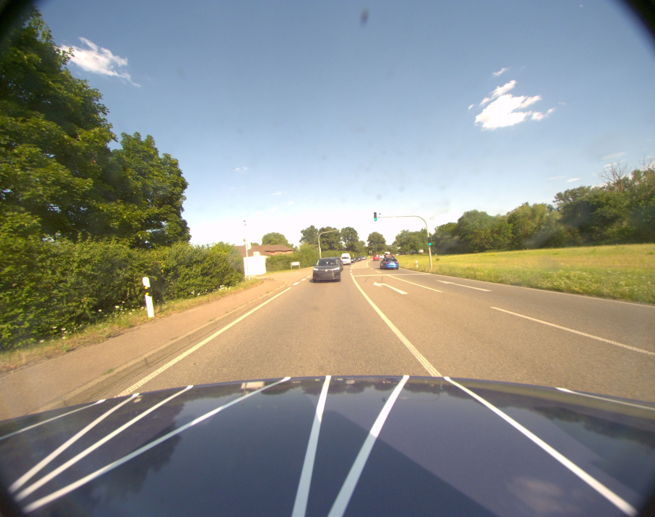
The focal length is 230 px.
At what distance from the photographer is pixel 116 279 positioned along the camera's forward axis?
5.82 meters

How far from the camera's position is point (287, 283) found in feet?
53.5

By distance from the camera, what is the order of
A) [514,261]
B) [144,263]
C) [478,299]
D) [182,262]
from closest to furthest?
[144,263]
[478,299]
[182,262]
[514,261]

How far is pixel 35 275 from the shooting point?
430 cm

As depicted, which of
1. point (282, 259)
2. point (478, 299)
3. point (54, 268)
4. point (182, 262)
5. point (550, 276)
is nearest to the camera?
point (54, 268)

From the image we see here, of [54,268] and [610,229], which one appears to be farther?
[610,229]

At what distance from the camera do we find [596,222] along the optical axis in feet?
161

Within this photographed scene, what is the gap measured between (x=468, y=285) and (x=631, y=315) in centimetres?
614

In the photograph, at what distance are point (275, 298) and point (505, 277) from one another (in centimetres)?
1163

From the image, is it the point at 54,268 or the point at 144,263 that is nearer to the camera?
the point at 54,268

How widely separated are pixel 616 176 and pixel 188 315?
88.8 meters

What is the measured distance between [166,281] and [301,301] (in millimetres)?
4798

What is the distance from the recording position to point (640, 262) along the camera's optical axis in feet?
37.7

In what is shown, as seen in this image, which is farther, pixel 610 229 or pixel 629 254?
pixel 610 229

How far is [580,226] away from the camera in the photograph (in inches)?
2034

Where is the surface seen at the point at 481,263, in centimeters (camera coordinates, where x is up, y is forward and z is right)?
(-23, 2067, 1369)

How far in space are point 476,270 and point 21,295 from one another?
1971 cm

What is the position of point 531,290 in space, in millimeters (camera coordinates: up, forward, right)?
(-1231, 9714, 8537)

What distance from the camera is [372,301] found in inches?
335

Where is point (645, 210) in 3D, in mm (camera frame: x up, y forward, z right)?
(7550, 34457, 47391)

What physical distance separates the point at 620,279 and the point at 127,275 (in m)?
16.4

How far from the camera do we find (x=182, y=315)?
264 inches

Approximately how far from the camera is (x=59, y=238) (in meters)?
7.46
